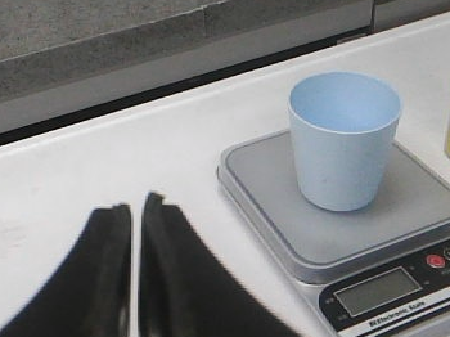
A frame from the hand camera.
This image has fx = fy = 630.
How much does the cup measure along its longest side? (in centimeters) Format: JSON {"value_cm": 10.0}
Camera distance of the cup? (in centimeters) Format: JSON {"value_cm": 47.4}
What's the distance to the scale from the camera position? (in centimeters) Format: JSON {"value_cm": 43.8}
